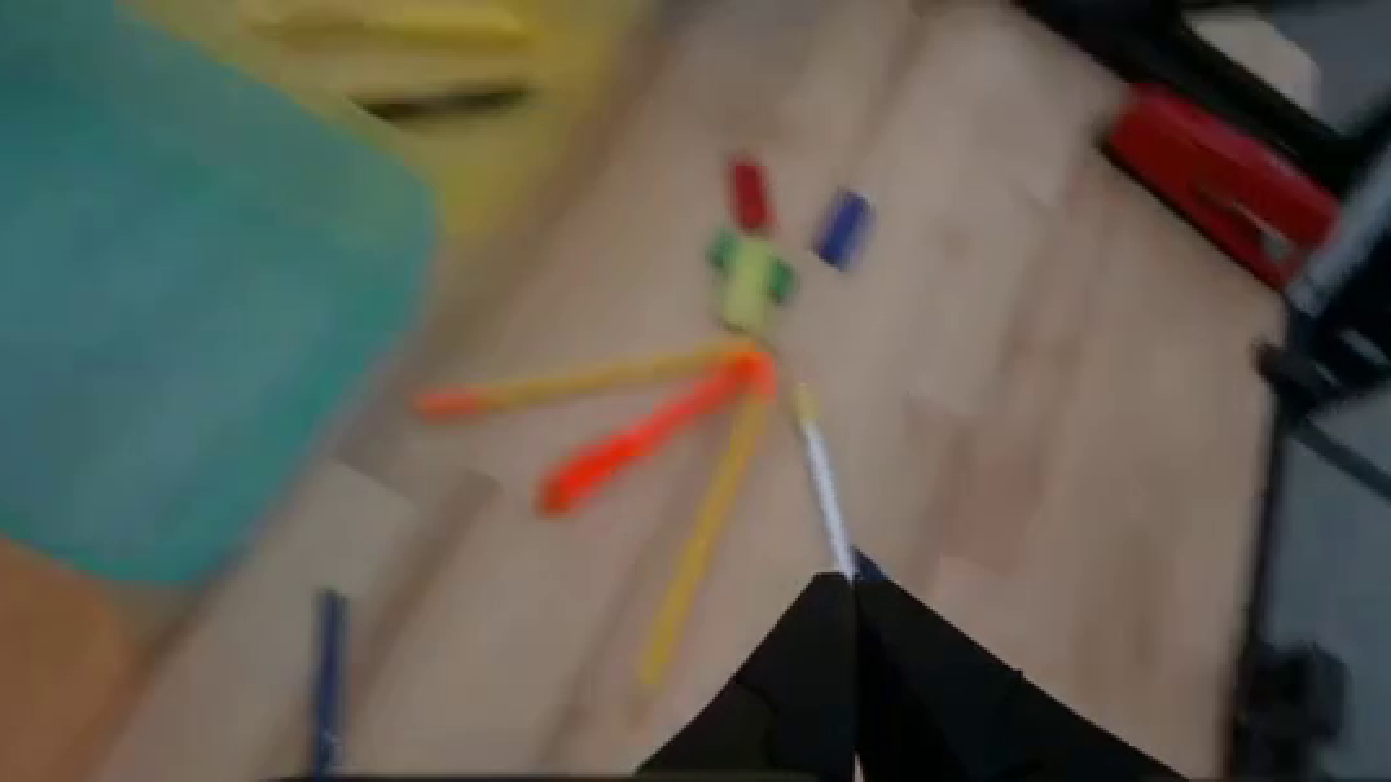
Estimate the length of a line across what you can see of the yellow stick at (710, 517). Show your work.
Physical size ≈ 15.8 cm
Opposite edges: (643, 687), (761, 392)
Size in pixels = √((761 − 643)² + (687 − 392)²) = 318 px
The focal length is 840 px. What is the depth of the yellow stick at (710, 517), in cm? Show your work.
Distance = focal length × physical size ÷ size in pixels = 840 × 15.8 ÷ 318 = 41.7 cm
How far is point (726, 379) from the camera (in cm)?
43.0
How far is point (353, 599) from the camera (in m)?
0.339
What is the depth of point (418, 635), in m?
0.343
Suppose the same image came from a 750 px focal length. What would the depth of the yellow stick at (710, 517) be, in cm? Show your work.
Distance = focal length × physical size ÷ size in pixels = 750 × 15.8 ÷ 318 = 37.3 cm
